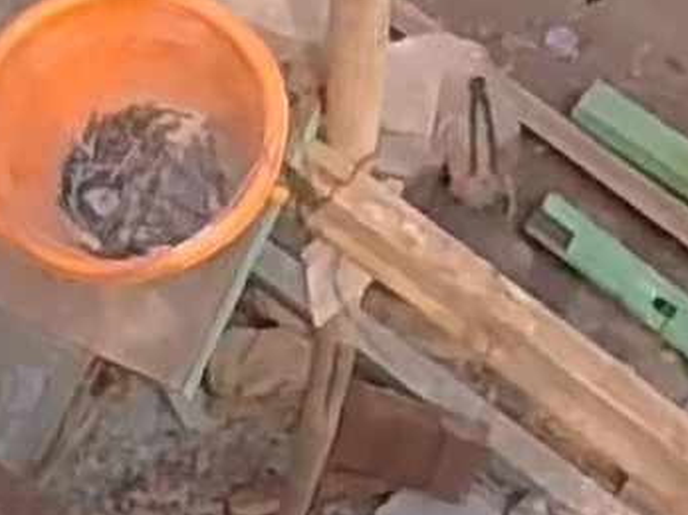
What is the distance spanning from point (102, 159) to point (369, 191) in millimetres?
259

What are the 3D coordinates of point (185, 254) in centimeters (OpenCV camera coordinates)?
(-13.2, -0.3, 129.8)

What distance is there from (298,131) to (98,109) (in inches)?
7.57

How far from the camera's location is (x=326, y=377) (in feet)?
7.757

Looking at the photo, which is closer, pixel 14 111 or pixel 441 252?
pixel 14 111

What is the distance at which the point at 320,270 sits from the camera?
65.47 inches

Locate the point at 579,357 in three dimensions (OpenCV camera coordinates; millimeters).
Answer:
(220, 93, 1463)

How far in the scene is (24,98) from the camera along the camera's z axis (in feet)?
4.470

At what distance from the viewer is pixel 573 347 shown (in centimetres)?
146.1

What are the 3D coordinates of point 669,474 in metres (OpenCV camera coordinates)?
(0.301, 0.201, 1.454)

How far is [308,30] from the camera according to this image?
1544 mm

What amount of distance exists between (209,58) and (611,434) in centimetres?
51.4

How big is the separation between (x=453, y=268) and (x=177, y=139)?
28.8 centimetres

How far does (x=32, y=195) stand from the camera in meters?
1.366

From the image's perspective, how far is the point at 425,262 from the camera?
4.903 ft

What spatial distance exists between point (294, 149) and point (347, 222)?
0.089 m

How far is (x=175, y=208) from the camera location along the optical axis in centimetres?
145.5

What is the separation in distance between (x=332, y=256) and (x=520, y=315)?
25.9 centimetres

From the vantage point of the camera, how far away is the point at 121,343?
1447 mm
